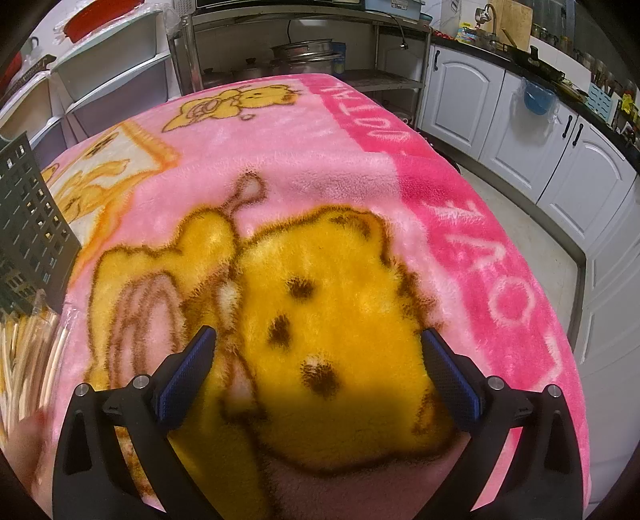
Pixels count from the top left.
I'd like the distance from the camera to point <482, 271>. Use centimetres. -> approx. 12.3 cm
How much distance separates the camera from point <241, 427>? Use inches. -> approx. 3.2 in
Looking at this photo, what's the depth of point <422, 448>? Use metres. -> approx. 0.072 m
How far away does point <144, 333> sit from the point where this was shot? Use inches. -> approx. 4.0 in
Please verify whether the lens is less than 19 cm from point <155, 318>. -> yes
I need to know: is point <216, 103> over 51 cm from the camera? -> no
